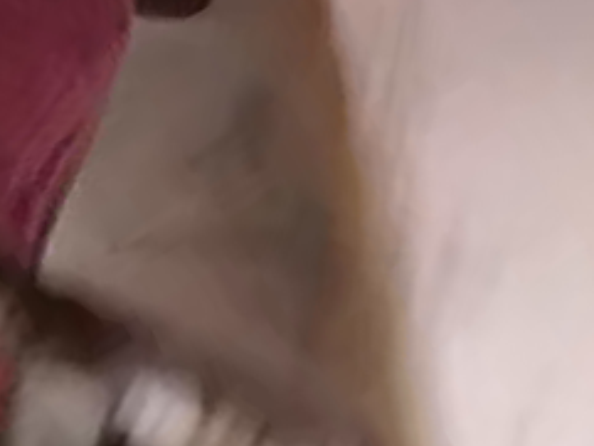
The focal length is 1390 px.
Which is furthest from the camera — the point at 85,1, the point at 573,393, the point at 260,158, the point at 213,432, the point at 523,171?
the point at 260,158

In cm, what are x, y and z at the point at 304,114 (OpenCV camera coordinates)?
(0.6, -9.1, 117.7)

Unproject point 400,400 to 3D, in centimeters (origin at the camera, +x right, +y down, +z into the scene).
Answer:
(1.9, 3.2, 25.3)

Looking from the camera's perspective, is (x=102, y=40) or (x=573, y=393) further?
(x=102, y=40)

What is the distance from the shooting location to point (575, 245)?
264 millimetres

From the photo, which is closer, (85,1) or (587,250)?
(587,250)

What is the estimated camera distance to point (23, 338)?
42.1cm

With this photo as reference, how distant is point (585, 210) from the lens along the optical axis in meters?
0.269

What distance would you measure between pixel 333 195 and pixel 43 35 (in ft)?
1.683

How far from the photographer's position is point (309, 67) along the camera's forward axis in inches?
46.58

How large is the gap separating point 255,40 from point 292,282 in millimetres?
217

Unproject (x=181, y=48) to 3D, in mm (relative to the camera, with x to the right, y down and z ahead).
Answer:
(-99, -150, 1211)

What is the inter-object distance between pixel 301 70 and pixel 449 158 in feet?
3.025

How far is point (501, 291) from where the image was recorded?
0.839 feet

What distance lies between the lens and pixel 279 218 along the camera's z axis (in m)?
1.156

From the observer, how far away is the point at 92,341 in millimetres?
413

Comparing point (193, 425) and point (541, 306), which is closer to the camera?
point (541, 306)

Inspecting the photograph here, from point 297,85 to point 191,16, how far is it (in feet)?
0.373

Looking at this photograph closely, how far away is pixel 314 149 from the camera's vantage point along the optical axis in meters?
1.168

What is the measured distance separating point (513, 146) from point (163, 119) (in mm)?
934

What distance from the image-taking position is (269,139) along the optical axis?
1178 mm

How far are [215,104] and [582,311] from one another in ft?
3.112

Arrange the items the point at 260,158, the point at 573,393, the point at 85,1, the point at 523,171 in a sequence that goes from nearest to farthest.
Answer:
1. the point at 573,393
2. the point at 523,171
3. the point at 85,1
4. the point at 260,158
